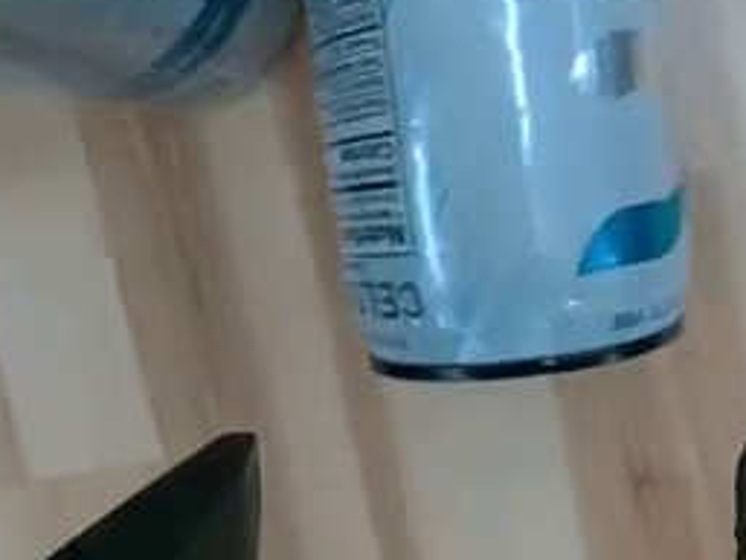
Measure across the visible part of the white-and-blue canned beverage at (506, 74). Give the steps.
Physical size ~ 5.1 cm
Edges: (321, 94), (659, 58)
Size in the image = sqrt((659 - 321)**2 + (94 - 58)**2) = 340 px
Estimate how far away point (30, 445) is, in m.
0.21
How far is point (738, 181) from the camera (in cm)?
17.9
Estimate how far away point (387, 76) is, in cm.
13.3
